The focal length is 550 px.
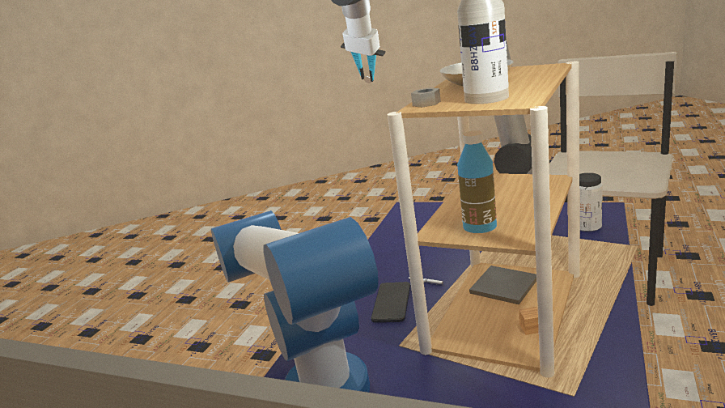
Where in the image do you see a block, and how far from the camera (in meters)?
(529, 320), 0.957 meters

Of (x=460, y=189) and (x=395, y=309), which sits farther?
(x=395, y=309)

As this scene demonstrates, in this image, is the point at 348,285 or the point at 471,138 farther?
the point at 471,138

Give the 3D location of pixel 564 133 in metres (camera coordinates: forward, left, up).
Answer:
(2.310, -0.854, 0.300)

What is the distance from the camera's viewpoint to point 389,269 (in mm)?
1278

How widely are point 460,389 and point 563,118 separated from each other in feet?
5.566

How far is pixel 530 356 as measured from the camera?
3.001 feet

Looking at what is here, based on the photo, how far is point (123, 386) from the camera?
0.406 metres

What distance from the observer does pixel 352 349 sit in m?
1.022

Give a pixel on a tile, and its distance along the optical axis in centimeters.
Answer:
(504,284), 111.1 centimeters

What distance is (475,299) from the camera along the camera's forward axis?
1.096 m

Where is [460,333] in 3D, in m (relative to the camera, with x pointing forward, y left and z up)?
(1.002, -0.179, -0.237)

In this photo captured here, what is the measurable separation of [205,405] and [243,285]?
2.336 m

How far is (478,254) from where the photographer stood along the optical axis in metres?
1.215

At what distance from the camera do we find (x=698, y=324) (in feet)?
6.202

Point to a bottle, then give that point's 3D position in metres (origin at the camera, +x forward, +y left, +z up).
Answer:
[476, 185], at (0.856, -0.179, 0.029)

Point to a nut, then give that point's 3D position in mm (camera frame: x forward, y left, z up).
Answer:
(426, 97), at (823, -96, 160)

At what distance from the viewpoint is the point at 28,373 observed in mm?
448

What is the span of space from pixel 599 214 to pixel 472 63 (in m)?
0.686

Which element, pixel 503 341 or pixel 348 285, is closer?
pixel 348 285

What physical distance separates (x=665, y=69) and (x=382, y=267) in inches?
57.76
